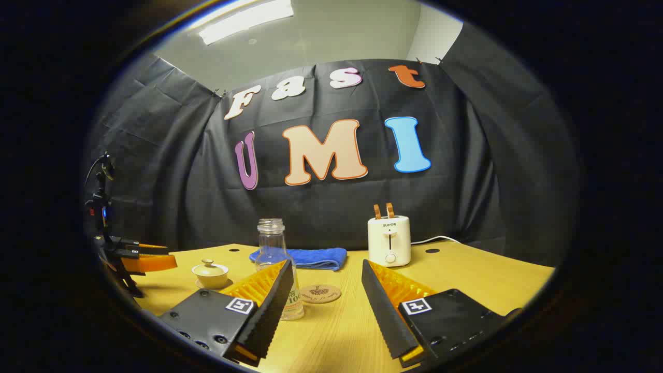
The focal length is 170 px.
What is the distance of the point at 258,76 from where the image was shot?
1.03 m

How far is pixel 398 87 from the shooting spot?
2.205ft

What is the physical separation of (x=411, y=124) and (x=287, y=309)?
0.84 meters

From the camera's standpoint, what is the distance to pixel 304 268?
1.550 feet

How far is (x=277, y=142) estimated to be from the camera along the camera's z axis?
81.3 cm

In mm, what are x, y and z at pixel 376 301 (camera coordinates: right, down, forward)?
(30, 85, 87)

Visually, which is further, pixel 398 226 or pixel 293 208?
pixel 293 208

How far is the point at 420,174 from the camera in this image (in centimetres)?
61.6

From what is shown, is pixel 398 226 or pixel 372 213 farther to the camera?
pixel 372 213

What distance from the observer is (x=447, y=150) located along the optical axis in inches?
22.83

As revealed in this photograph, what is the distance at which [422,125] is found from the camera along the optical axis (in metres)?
0.62

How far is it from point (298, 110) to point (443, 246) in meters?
1.03

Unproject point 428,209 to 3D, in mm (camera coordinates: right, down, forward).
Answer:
(399, 83, 598)

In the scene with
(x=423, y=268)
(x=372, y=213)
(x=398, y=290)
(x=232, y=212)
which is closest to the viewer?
(x=398, y=290)

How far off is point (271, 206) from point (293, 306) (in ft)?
2.19

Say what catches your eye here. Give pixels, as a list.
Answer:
- uncapped water bottle (272,249)

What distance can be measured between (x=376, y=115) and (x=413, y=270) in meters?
0.73

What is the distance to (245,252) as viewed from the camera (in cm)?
66.5
